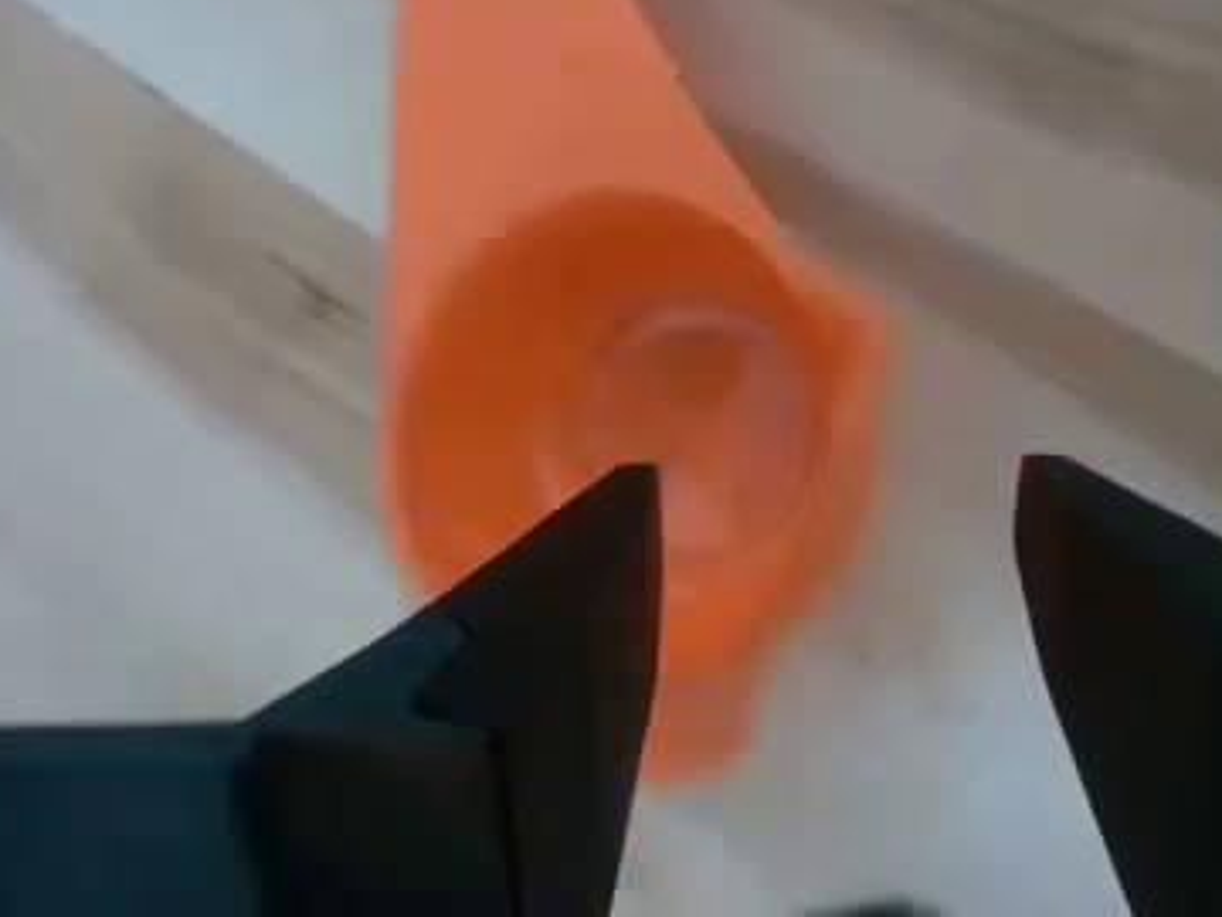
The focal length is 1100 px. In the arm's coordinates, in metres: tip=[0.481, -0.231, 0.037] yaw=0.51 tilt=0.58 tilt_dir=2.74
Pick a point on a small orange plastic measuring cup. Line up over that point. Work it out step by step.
Small orange plastic measuring cup: at (622, 327)
Spot straight below the gripper: (920, 488)
Error right in the image ≈ -0.039 m
Error up in the image ≈ 0.022 m
Image right, in the arm's axes = (cos(yaw), sin(yaw)) = (cos(0.51), sin(0.51)) = (0.873, 0.488)
Image up, in the arm's axes = (-sin(yaw), cos(yaw)) = (-0.488, 0.873)
Move = error right · image right + error up · image up = -0.039 · (0.873, 0.488) + 0.022 · (-0.488, 0.873) = (-0.045, 0.000) m
New position = tip + move = (0.481, -0.231) + (-0.045, 0.000) = (0.436, -0.231) m
Distance to move = √((-0.045)² + 0.000²) = 0.045 m
Lined up before moving (within 0.02 m)? 0.045 ≥ 0.02, so no
